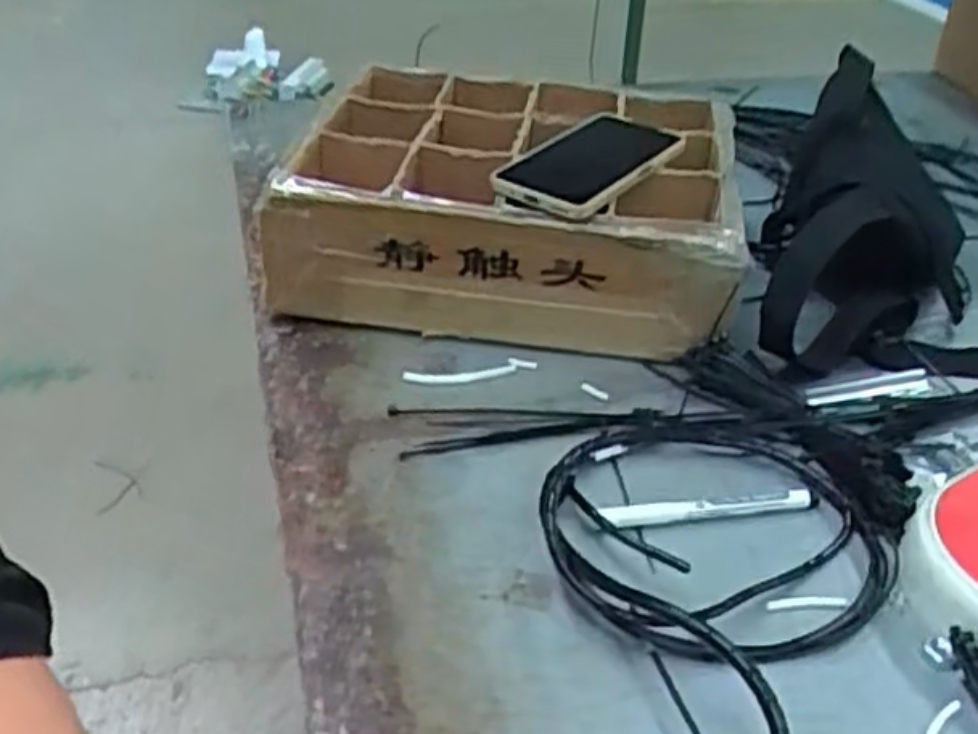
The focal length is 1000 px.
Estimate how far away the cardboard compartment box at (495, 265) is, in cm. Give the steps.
Opposite edges: (261, 195), (747, 250)
Real span across the line of sight ≈ 39.2 cm
Span in the image = √((747 − 261)² + (250 − 195)²) = 489 px
Depth = focal length × real span ÷ span in the image = 1000 × 39.2 ÷ 489 = 80.2 cm
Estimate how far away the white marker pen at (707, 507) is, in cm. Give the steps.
Opposite edges: (605, 518), (814, 499)
Real span across the line of sight ≈ 12.5 cm
Span in the image = √((814 − 605)² + (518 − 499)²) = 210 px
Depth = focal length × real span ÷ span in the image = 1000 × 12.5 ÷ 210 = 59.5 cm
